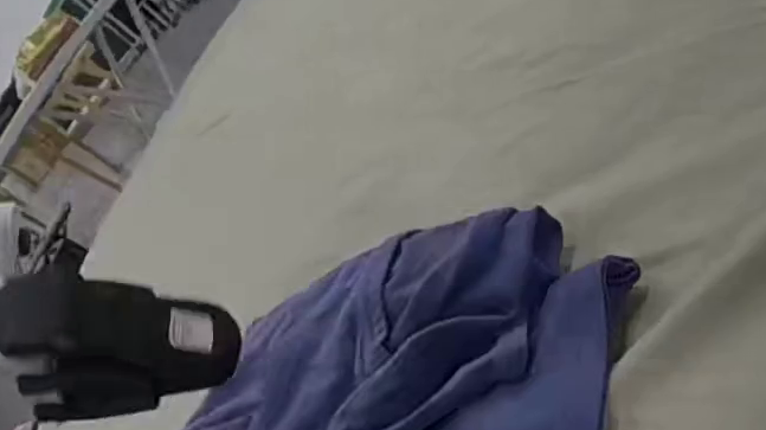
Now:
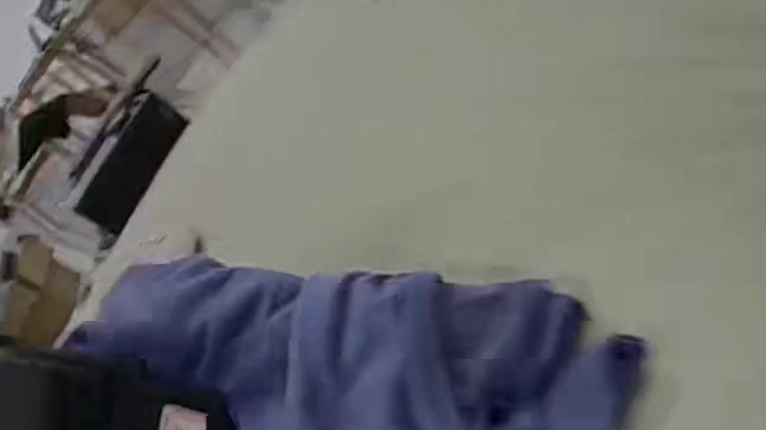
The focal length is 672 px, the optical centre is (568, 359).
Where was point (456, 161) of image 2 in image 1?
[217, 243]
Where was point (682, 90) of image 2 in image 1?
[316, 167]
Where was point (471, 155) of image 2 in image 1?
[223, 237]
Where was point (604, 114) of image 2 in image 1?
[282, 193]
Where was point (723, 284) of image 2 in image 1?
[309, 272]
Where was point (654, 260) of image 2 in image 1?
[285, 270]
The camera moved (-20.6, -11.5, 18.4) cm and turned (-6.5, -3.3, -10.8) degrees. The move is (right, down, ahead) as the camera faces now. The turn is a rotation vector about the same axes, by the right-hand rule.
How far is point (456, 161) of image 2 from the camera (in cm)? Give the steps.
In image 1: (217, 243)
Lens distortion: too large to triangulate
Estimated depth ~ 41.2 cm
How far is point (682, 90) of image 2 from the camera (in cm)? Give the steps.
In image 1: (316, 167)
Lens distortion: too large to triangulate
Estimated depth ~ 33.8 cm
